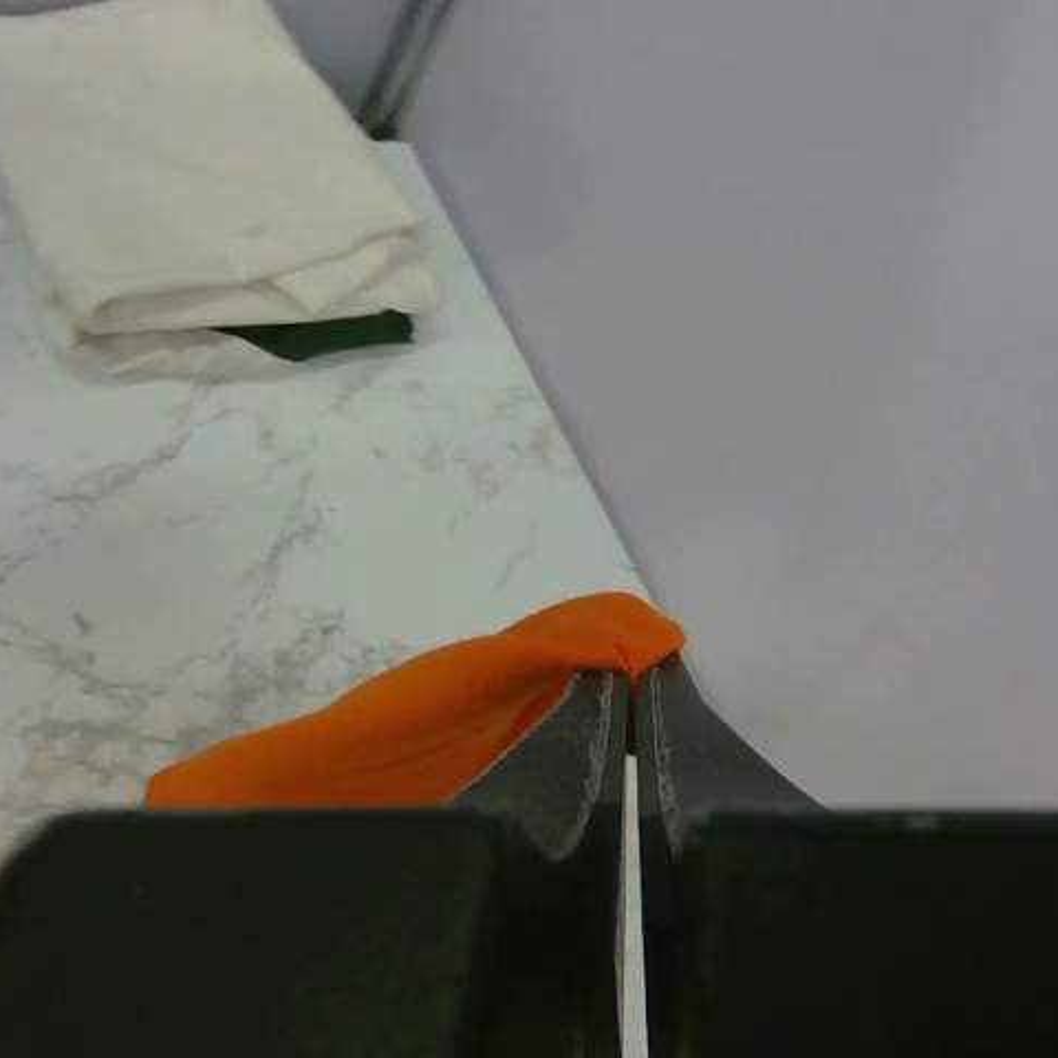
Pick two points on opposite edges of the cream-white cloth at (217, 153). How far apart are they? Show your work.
Real span ≈ 23.1 cm
Edge pixels: (21, 225), (342, 109)
Span in the image = √((342 − 21)² + (225 − 109)²) = 341 px
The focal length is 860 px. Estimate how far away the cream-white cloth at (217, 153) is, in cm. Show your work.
Depth = focal length × real span / span in the image = 860 × 23.1 / 341 = 58.3 cm
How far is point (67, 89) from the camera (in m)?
0.554
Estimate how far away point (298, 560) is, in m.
0.585
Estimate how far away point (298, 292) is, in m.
0.587
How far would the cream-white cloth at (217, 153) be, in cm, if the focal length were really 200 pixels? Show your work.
Depth = focal length × real span / span in the image = 200 × 23.1 / 341 = 13.5 cm
